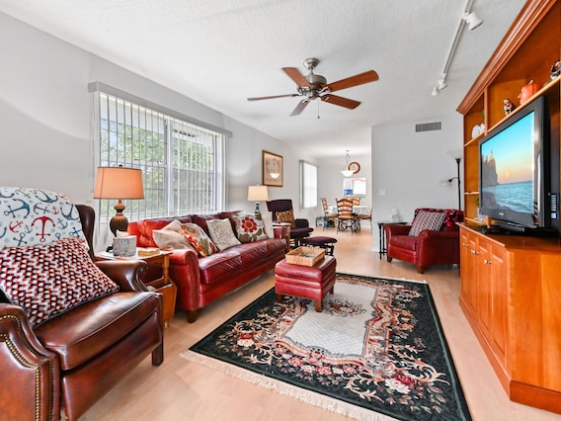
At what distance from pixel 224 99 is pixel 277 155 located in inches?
99.4

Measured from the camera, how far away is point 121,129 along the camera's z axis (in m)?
2.92

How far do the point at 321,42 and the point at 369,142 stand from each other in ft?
16.2

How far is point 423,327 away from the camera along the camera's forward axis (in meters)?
2.23

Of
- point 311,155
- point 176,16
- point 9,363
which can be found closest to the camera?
point 9,363

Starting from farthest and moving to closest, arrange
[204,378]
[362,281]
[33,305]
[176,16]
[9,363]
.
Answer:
1. [362,281]
2. [176,16]
3. [204,378]
4. [33,305]
5. [9,363]

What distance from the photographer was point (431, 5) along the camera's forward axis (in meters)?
2.02

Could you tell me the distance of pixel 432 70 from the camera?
3092 mm

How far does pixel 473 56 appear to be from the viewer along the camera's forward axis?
2.81m

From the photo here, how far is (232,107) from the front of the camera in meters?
4.25

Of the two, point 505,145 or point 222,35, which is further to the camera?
point 222,35

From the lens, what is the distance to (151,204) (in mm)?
3299

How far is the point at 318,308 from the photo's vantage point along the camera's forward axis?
2.54 m

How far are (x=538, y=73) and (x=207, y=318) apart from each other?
3.37m

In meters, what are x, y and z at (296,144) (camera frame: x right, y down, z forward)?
(0.44, -1.79, 7.30)

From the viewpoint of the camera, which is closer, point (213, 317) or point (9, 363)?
point (9, 363)

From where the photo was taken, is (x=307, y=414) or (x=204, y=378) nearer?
(x=307, y=414)

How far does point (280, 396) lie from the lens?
1.49m

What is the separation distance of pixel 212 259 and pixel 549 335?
246cm

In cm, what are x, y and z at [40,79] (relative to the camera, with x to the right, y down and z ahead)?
(-205, -112, 229)

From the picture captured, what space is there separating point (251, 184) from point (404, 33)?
11.8 feet

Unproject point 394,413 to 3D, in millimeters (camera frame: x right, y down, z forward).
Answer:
(578, 1029, 1359)

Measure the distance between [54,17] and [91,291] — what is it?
2213mm
